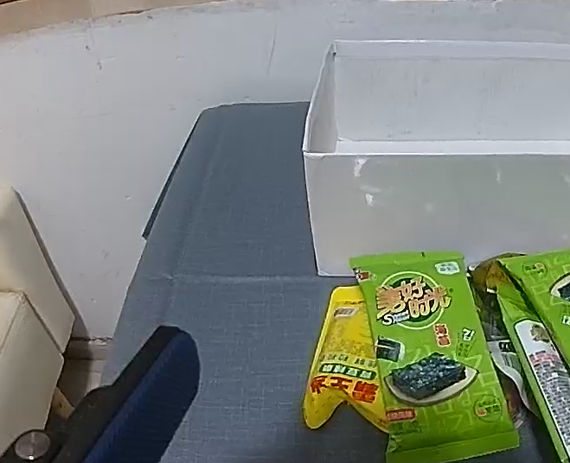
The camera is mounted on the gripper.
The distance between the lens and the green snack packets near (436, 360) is 303mm.
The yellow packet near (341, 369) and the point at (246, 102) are 433mm apart.
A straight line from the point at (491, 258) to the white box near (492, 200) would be 46mm long.
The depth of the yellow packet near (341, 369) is 332mm.
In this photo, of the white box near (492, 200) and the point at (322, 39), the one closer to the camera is the white box near (492, 200).
